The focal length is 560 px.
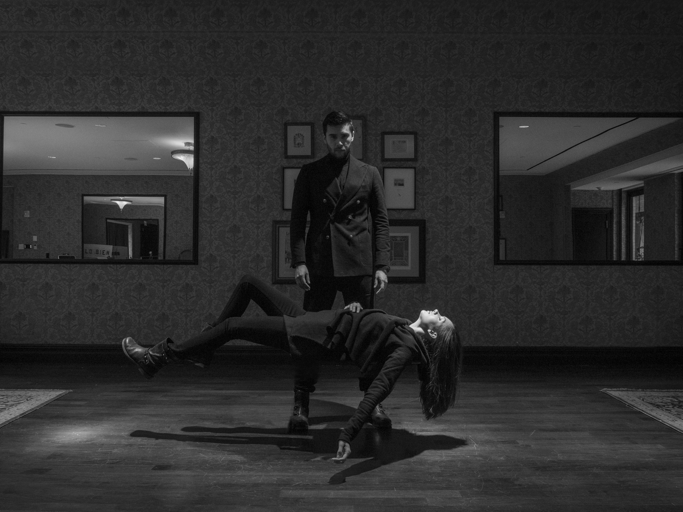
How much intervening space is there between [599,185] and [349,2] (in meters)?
7.61

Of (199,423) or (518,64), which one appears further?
(518,64)

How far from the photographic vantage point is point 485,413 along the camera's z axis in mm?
2865

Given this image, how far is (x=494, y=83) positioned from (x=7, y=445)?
4.06 metres

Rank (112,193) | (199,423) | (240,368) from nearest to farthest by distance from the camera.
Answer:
(199,423), (240,368), (112,193)

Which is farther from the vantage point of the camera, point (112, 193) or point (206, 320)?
point (112, 193)

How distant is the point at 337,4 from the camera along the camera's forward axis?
452 cm

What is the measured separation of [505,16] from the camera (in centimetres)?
452

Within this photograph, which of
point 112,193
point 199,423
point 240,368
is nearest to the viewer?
point 199,423

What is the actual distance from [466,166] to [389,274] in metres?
1.07

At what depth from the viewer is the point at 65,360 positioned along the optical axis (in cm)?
443

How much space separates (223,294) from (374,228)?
6.84ft

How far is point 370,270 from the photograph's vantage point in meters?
2.73

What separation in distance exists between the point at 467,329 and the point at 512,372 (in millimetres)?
524

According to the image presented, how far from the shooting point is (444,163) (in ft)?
14.8

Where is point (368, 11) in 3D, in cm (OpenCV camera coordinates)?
(22, -198, 453)

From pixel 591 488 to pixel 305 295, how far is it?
147 centimetres

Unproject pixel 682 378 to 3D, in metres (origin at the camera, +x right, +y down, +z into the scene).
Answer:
(2.34, 0.84, 3.83)

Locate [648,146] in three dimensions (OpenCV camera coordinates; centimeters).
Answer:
(328, -117, 597)

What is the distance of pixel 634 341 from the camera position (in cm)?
448

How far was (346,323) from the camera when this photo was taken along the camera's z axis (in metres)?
2.27

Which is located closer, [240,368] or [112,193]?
[240,368]

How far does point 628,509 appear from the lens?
66.3 inches
